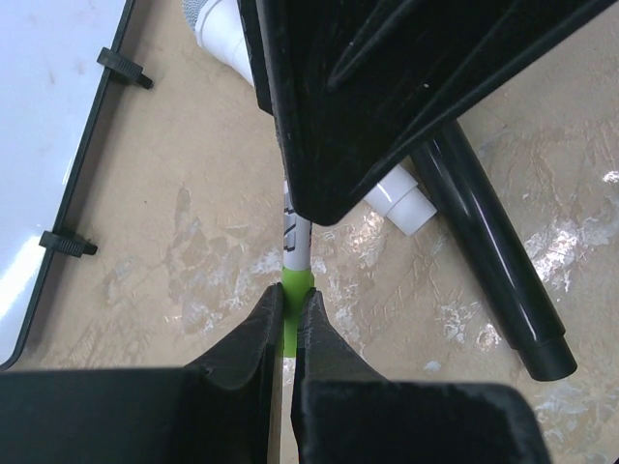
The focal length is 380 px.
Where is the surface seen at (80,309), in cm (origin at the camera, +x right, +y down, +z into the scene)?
(-20.3, 6.5, 32.3)

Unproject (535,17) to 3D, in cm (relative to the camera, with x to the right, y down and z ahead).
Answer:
(3.7, -3.7, 6.3)

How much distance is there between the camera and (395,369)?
24.9 centimetres

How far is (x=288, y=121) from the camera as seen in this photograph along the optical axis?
0.247ft

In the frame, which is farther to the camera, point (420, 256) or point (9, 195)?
point (9, 195)

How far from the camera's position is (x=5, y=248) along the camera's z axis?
0.294 meters

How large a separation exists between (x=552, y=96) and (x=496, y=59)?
0.684 ft

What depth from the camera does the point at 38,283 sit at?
303 mm

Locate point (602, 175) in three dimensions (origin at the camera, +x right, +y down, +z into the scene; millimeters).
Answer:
(172, -36, 223)

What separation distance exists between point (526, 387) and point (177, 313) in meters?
0.249

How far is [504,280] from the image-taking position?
209 millimetres

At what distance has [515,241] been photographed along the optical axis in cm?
21.1

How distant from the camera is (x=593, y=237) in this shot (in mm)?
223

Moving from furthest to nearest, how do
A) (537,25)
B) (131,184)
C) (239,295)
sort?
1. (131,184)
2. (239,295)
3. (537,25)

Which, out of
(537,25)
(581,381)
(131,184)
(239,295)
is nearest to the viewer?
(537,25)

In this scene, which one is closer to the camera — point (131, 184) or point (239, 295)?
point (239, 295)

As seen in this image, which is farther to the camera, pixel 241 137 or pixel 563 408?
pixel 241 137

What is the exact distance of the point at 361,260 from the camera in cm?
26.0

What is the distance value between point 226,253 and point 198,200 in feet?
0.162

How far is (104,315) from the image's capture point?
1.034ft

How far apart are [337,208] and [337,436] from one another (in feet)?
0.212

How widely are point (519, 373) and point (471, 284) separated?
2.37 inches

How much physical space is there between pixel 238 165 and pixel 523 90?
7.99 inches
